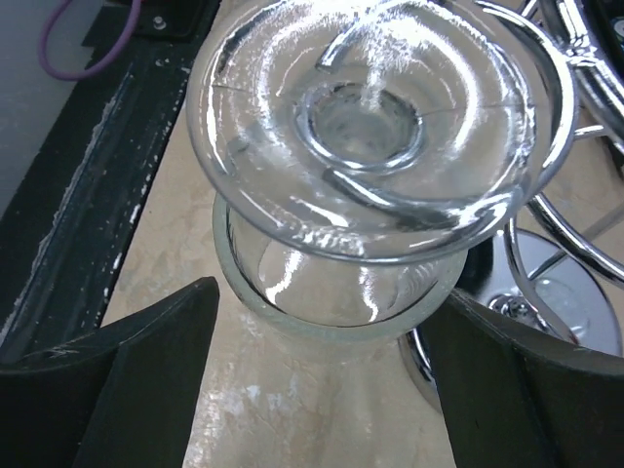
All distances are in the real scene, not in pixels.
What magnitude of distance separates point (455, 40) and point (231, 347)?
0.806 ft

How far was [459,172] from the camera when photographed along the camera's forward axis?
0.071 meters

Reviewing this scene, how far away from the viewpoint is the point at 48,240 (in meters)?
0.306

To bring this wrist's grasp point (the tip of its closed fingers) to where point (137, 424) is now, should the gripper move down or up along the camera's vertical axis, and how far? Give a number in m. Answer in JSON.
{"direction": "down", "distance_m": 0.025}

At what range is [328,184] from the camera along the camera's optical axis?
69 millimetres

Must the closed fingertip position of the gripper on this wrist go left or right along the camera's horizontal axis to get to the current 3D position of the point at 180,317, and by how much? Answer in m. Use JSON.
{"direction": "left", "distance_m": 0.040}

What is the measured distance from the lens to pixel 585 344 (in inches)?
9.61

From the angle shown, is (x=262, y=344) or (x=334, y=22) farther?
(x=262, y=344)

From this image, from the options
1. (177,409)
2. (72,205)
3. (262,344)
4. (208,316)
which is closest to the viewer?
(177,409)

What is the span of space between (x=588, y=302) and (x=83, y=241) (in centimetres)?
37.8

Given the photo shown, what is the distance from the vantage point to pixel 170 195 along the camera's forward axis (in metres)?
0.328

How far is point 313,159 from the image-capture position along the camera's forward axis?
0.071 m

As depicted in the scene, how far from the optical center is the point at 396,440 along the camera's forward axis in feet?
0.797

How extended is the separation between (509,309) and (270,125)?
0.225 m

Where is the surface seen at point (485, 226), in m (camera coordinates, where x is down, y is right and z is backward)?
(-0.002, 0.029, -0.067)

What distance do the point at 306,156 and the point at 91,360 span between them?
0.056 m

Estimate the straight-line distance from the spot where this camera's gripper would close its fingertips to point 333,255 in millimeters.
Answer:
84

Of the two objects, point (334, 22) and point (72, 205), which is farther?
point (72, 205)

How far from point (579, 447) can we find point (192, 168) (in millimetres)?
333

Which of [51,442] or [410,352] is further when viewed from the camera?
[410,352]

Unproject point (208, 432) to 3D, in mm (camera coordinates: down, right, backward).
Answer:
(126, -73, -249)

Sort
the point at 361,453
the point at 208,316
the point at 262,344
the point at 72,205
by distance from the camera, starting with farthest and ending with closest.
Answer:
the point at 72,205 → the point at 262,344 → the point at 361,453 → the point at 208,316

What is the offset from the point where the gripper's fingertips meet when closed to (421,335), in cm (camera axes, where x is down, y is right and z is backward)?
(4.6, 6.9, -10.5)

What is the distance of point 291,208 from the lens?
2.69 inches

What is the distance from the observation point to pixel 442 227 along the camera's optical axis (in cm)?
6.7

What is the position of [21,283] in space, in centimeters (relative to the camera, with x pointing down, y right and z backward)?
(3.3, -22.8, -29.0)
